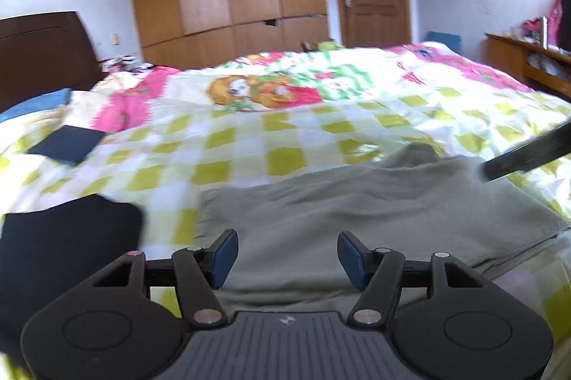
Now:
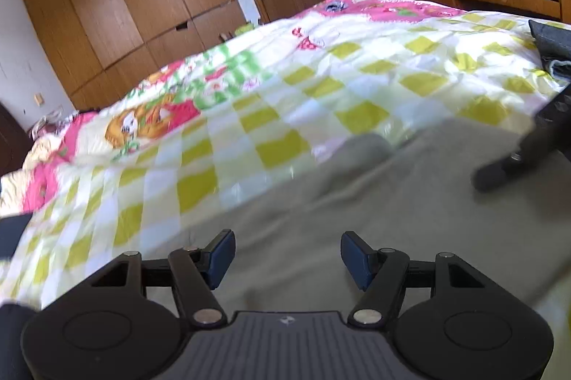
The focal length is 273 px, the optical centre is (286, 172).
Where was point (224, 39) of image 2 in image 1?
[307, 47]
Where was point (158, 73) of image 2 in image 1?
[257, 55]
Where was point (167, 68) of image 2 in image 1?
[267, 54]
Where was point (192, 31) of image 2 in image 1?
[279, 30]
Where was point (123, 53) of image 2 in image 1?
[208, 27]
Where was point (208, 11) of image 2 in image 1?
[299, 17]
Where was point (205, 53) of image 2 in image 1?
[308, 54]
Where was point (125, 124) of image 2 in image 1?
[232, 87]
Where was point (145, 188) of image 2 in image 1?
[299, 138]
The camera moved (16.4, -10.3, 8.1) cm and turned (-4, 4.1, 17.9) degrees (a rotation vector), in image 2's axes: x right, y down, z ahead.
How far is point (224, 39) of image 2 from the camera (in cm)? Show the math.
Match in image 1: (307, 47)
Lens distortion: too large to triangulate
Depth by eye ≈ 191.6 cm
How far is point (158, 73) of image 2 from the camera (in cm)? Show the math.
Match in image 1: (257, 55)
Lens distortion: too large to triangulate
Depth by eye ≈ 97.1 cm
